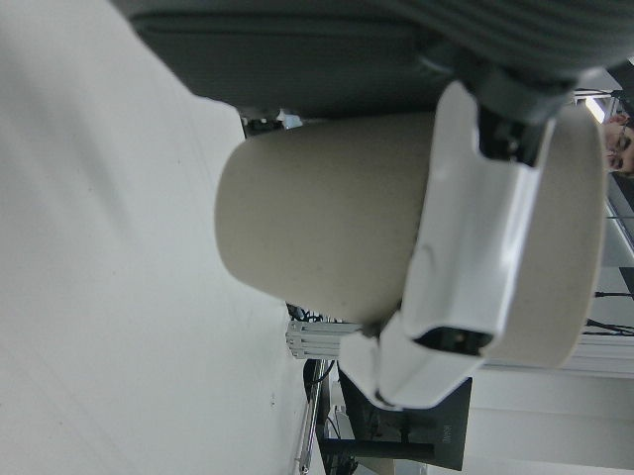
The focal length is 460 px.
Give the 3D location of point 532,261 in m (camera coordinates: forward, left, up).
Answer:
(0.091, -0.043, -0.005)

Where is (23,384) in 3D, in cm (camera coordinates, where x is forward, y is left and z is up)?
(26.4, 17.1, -8.6)

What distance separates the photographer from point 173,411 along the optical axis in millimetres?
423

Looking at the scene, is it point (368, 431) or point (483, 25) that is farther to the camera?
point (368, 431)

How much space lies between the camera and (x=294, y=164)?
0.389 ft

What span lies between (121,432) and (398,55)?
0.37 m

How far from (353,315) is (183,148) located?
0.36m

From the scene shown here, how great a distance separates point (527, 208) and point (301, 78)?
4.7 cm

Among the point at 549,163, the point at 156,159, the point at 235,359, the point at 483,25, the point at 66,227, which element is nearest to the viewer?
the point at 483,25

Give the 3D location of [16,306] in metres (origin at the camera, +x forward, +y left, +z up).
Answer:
(0.259, 0.172, -0.040)

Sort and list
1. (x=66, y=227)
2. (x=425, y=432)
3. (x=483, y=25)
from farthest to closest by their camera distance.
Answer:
(x=425, y=432) → (x=66, y=227) → (x=483, y=25)

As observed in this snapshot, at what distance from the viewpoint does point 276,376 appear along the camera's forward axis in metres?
0.72

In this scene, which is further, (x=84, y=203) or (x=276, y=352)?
(x=276, y=352)

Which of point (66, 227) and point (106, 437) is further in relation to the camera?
point (106, 437)

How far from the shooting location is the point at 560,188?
0.09 m

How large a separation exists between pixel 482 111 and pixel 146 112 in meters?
0.36

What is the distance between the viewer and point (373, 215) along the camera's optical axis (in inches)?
4.12

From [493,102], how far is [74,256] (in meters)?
0.30

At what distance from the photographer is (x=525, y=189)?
0.08 metres

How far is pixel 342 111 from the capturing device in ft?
0.33

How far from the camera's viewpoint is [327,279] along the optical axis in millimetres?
113

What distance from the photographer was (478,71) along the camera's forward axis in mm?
72
